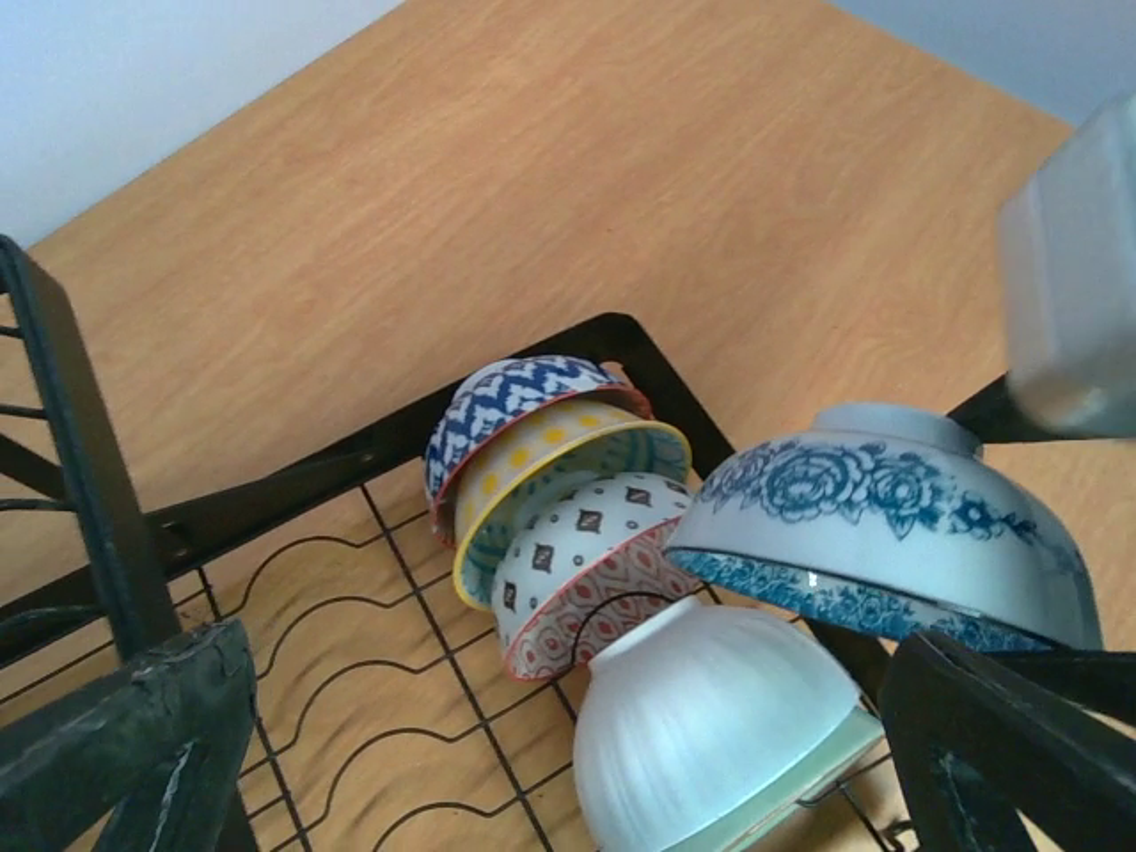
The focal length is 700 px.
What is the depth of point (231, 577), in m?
0.354
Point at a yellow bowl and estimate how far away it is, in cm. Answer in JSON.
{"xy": [577, 439], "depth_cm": 27.2}
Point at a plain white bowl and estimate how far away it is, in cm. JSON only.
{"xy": [707, 702], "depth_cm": 23.6}
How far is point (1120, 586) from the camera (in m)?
0.377
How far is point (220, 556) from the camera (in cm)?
35.4
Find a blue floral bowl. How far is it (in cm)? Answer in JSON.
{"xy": [865, 522], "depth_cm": 15.7}
